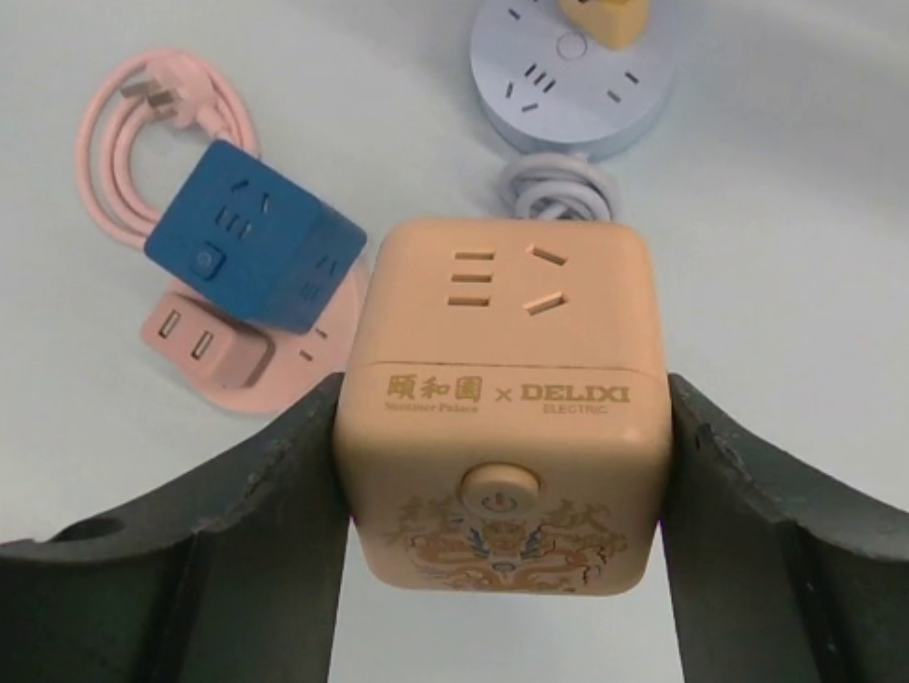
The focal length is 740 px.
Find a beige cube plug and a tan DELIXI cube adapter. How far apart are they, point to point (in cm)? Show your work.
Beige cube plug: pixel (612, 15), depth ≈ 33.3 cm
Tan DELIXI cube adapter: pixel (504, 418), depth ≈ 11.5 cm
Difference in the image plane ≈ 15.2 cm
Depth difference = 33.3 − 11.5 = 21.8 cm
Straight-line distance = √(difference in the image plane² + depth difference²) = √(15.2² + 21.8²) = 26.6 cm
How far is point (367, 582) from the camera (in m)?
0.359
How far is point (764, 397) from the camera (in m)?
0.349
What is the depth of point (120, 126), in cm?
40.2
